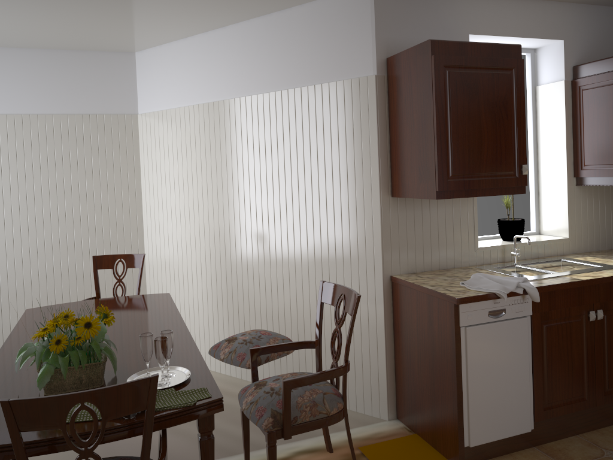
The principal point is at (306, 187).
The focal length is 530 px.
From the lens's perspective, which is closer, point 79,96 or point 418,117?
point 418,117

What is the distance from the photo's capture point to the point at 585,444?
2.64 meters

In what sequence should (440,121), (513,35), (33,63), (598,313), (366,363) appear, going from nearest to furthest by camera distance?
1. (440,121)
2. (598,313)
3. (366,363)
4. (513,35)
5. (33,63)

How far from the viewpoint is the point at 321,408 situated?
1.96 m

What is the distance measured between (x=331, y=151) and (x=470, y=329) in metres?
1.27

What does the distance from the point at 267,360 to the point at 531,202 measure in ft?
7.27

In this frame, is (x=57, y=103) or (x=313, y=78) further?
(x=57, y=103)

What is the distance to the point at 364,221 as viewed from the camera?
9.94ft

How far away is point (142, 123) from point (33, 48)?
96 centimetres

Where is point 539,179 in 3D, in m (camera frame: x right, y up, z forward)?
(1.61, 0.06, 3.65)

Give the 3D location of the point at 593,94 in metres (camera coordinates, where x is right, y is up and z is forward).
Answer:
(1.78, 0.58, 3.28)

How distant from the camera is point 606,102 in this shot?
320cm

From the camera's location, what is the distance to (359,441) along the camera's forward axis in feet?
9.11

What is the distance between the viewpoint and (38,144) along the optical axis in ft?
13.3

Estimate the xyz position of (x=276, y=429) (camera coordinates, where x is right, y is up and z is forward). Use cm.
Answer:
(-11, -86, 187)

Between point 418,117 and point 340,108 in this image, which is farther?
point 340,108

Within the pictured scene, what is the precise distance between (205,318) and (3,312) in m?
1.53

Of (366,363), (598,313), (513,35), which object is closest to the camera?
(598,313)

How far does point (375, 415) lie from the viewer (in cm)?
305

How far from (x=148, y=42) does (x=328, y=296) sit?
8.76 ft

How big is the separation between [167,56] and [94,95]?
2.25ft

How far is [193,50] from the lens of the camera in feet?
12.7

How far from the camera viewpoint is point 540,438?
2.65 m
